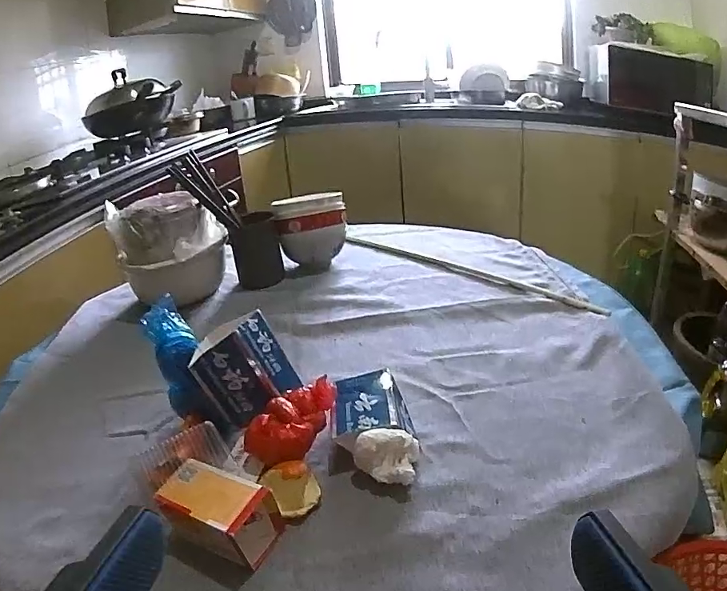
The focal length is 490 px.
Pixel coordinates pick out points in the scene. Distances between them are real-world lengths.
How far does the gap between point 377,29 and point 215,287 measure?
1.872 metres

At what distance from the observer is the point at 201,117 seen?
1801mm

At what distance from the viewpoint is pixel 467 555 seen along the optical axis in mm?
303

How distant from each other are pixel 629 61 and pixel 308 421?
5.888ft

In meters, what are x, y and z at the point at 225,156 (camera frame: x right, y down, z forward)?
(-0.403, -0.419, 1.375)

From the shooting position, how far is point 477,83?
1.661 m

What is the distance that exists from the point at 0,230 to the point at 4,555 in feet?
2.023

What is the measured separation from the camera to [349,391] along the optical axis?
426 mm

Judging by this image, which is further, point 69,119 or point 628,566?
point 69,119

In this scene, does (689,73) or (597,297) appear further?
(689,73)

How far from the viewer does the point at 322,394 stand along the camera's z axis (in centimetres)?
40.2

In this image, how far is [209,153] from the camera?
1293mm

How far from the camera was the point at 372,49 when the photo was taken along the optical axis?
2156mm

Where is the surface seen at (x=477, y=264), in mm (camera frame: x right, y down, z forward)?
(179, -51, 759)

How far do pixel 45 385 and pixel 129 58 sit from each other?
5.334 ft

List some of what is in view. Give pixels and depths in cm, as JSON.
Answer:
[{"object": "round grey-clothed table", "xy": [475, 521], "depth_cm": 33.0}]

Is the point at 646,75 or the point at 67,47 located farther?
the point at 646,75

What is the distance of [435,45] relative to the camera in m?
2.067
